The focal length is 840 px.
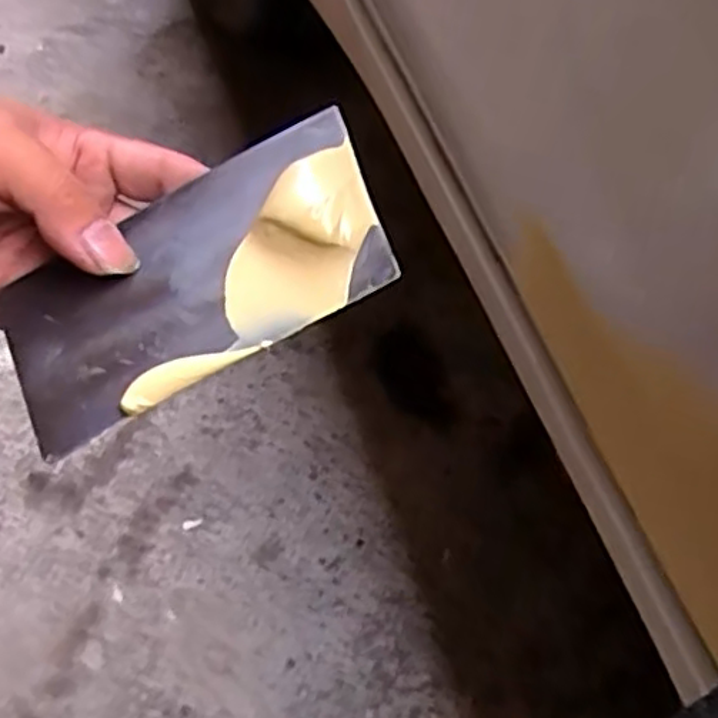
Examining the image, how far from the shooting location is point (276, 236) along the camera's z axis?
10.93 inches

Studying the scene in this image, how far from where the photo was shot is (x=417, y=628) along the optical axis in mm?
651

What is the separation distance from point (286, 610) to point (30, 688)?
190 millimetres

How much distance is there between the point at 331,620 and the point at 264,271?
442 millimetres

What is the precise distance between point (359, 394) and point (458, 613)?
22.5 cm

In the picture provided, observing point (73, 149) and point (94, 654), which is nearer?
point (73, 149)

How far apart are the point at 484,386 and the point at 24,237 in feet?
1.821

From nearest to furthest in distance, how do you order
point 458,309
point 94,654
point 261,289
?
point 261,289 < point 94,654 < point 458,309

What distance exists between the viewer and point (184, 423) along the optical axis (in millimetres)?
751

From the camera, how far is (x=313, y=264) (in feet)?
0.895

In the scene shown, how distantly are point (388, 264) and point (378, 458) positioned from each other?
49.7 cm

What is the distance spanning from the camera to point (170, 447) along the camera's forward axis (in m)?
0.732

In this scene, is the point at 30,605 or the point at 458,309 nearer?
the point at 30,605

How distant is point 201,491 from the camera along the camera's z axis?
70.8 cm

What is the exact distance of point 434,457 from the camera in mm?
755

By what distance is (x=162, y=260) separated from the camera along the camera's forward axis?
0.943 feet

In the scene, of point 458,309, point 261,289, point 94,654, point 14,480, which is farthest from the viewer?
point 458,309

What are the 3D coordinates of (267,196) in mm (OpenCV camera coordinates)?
(-31, -55, 284)

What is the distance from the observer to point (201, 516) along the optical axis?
696 millimetres

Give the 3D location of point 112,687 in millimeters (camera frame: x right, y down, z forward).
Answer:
(-178, 236, 611)

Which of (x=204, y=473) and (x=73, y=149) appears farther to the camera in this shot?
(x=204, y=473)

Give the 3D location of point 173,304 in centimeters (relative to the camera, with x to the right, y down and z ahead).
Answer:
(-6.2, -1.8, 28.0)

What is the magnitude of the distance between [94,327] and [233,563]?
42.7cm
